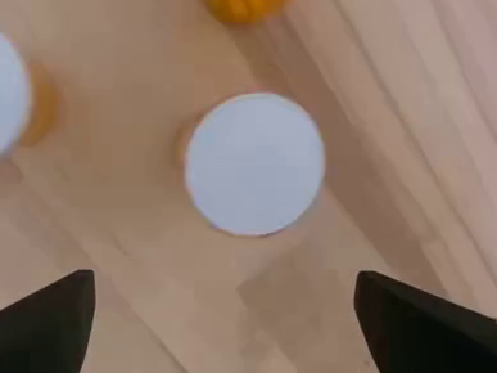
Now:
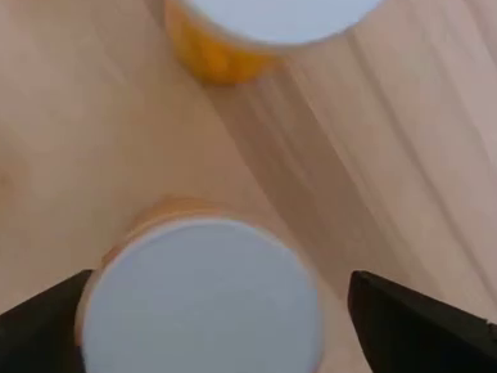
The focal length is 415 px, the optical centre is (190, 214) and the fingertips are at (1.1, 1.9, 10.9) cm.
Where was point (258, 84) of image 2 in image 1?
[265, 26]
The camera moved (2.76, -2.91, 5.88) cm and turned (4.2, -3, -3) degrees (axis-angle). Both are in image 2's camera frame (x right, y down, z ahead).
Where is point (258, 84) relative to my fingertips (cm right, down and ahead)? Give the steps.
Match in image 1: (265, 26)
Lens distortion: small
Without the rotation = (265, 26) rotated by (-4.2, 3, 3) degrees = (294, 64)
Shift in x = 294 − 258 = 36 px
Pixels from centre = 294 − 190 = 104 px
Depth = (focal length × move right − pixels from centre × move ahead) / shift = (415 × 2.76 − 104 × 5.88) / 36 = (1145.4 − 611.52) / 36 = 533.88 / 36 = 14.8 cm
Right of the camera = (x − centre x) × depth / focal length = (258 − 190) × 14.8 / 415 = 2.4 cm
Down from the camera = (y − centre y) × depth / focal length = (84 − 214) × 14.8 / 415 = -4.6 cm
Offset = (right, down, depth) − fingertips = (2.4, -4.6, 14.8) − (1.1, 1.9, 10.9) = (1.3, -6.5, 3.9) cm
Between the fingers? no
